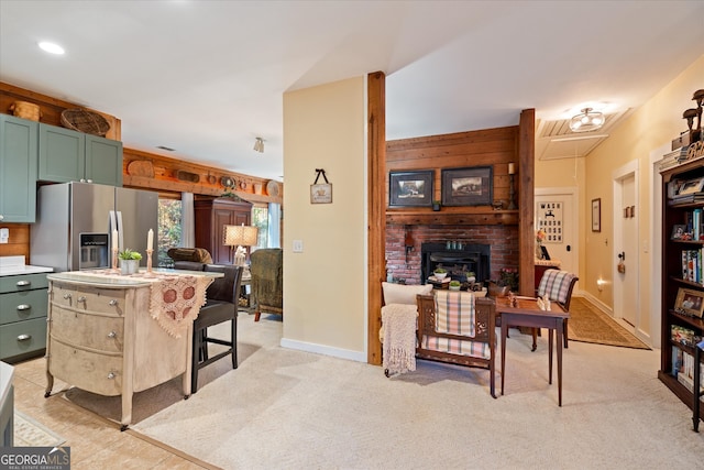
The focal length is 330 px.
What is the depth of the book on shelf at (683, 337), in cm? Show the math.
Opposite edges: (670, 329), (695, 337)
Physical size ≈ 20.6 cm
Size in pixels = √((695 - 670)² + (337 - 329)²) = 26 px
Distance = focal length × physical size / size in pixels = 330 × 20.6 / 26 = 261.5 cm
